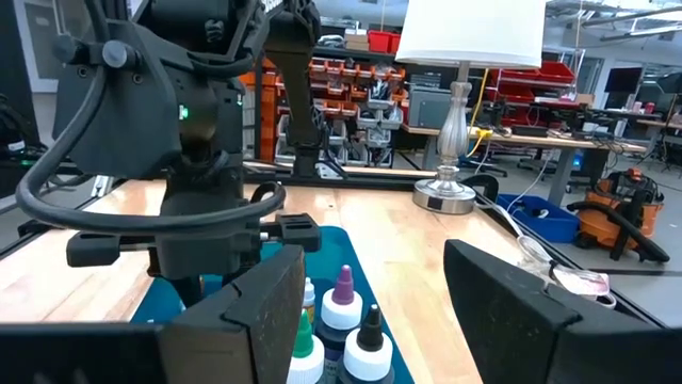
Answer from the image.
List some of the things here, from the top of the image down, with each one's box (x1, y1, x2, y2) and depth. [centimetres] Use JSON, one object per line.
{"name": "table lamp", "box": [395, 0, 546, 214], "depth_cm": 54.7}
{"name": "red storage bin", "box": [368, 31, 393, 53], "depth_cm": 208.6}
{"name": "red storage bin", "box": [389, 34, 401, 53], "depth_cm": 209.0}
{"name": "red storage bin", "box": [539, 61, 574, 83], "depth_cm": 350.3}
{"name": "black computer monitor", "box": [605, 67, 643, 94], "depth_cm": 304.0}
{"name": "red storage bin", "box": [486, 84, 535, 103], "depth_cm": 321.6}
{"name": "gray metal box", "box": [408, 86, 451, 129], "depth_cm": 219.3}
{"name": "cardboard box", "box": [575, 94, 595, 108], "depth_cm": 310.2}
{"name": "red storage bin", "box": [501, 116, 529, 127], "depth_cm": 294.3}
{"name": "orange vacuum cleaner", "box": [567, 169, 669, 262], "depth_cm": 234.7}
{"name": "blue plastic bin", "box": [497, 194, 580, 243], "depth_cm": 245.9}

